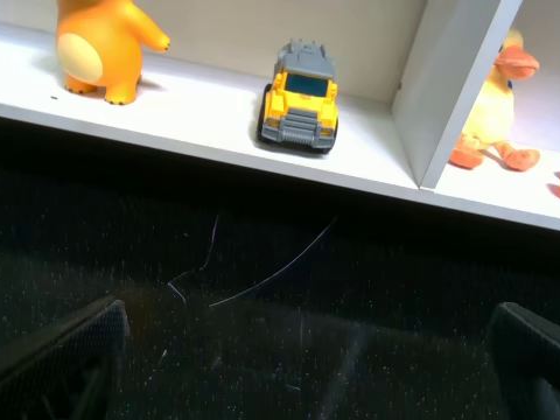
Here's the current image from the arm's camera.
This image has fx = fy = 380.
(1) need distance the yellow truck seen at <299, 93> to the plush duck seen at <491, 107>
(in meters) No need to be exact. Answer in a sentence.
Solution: From the yellow truck seen at <299, 93> to the plush duck seen at <491, 107> it is 0.19 meters.
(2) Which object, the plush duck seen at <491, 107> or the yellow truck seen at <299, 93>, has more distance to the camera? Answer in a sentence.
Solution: Of the plush duck seen at <491, 107> and the yellow truck seen at <299, 93>, the camera is farther from the plush duck.
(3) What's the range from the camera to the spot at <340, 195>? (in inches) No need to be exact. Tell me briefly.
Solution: The spot at <340, 195> sits 18 inches from the camera.
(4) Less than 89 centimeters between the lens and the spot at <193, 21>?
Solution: yep
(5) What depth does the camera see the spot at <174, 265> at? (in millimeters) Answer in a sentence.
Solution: In camera coordinates, the spot at <174, 265> has a depth of 315 millimeters.
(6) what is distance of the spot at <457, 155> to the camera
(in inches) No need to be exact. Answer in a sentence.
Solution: In this image, the depth of the spot at <457, 155> is roughly 14 inches.
